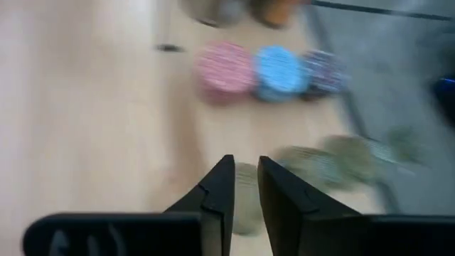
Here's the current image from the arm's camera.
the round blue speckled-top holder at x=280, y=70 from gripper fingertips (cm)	17.1
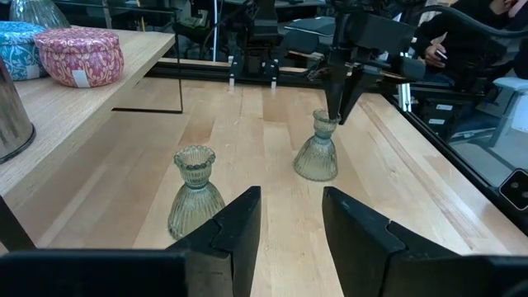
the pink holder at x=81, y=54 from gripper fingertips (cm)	22.1
